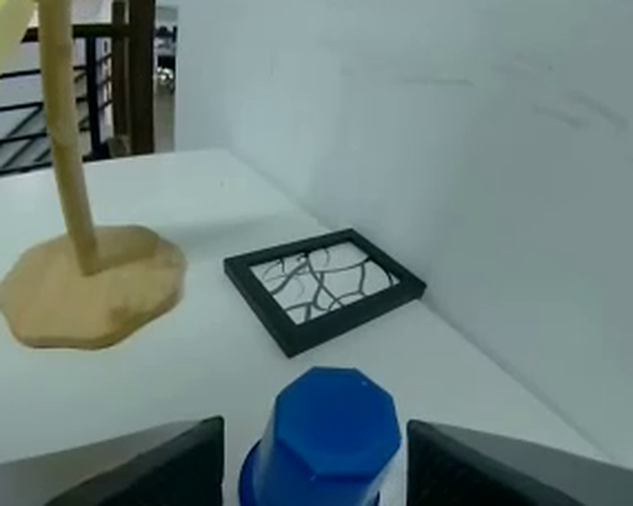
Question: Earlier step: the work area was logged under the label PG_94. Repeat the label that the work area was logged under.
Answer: The work area was logged under the label PG_94.

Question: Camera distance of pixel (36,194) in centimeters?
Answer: 37.4 centimetres from the camera.

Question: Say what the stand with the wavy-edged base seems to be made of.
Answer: It seems to be made of light-colored wood.

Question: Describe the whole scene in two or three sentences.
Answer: A white surface runs alongside a pale wall, with a black-framed picture of branch-like lines lying flat on it. A light wooden stand with a wavy-edged base is on the left, and a blue faceted object is at the bottom between dark gripper fingers. A dark railing can be seen in the background at the upper left.

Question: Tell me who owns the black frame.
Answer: Can't tell from the photo.

